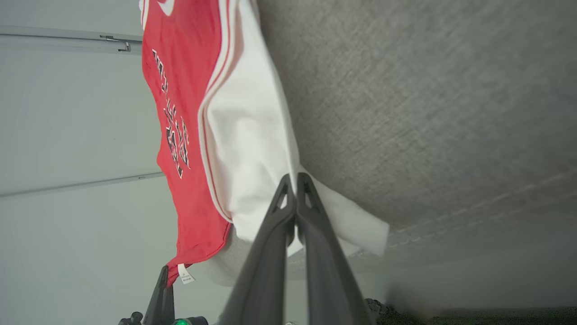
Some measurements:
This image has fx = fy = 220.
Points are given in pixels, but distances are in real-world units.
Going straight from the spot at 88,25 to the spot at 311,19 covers 86.2 cm.
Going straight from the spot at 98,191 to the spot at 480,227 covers 172.3 cm.
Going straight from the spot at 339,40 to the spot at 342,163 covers 4.6 cm.
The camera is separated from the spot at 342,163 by 9.4 cm.
